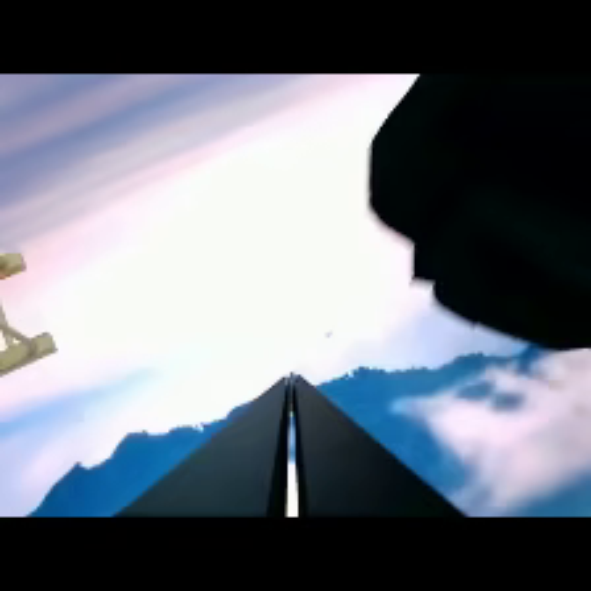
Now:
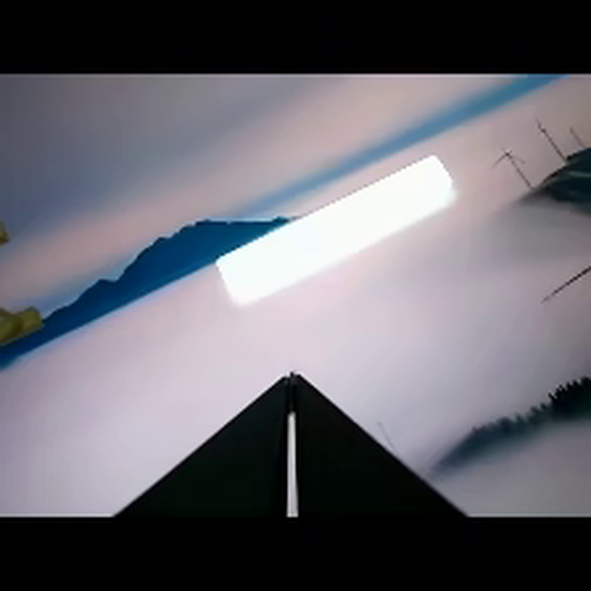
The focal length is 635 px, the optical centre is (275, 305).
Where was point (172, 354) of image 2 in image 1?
[179, 380]
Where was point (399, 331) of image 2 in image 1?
[398, 358]
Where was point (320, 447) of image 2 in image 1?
on the gripper
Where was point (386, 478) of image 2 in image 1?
on the gripper
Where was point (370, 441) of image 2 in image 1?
on the gripper
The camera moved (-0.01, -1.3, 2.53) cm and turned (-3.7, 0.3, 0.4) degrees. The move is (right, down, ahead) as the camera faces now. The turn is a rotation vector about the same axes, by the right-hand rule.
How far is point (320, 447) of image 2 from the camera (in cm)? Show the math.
In image 1: it moves with the camera, so can't triangulate
Depth ≈ 13.5 cm
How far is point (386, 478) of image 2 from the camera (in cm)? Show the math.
In image 1: it moves with the camera, so can't triangulate
Depth ≈ 12.0 cm
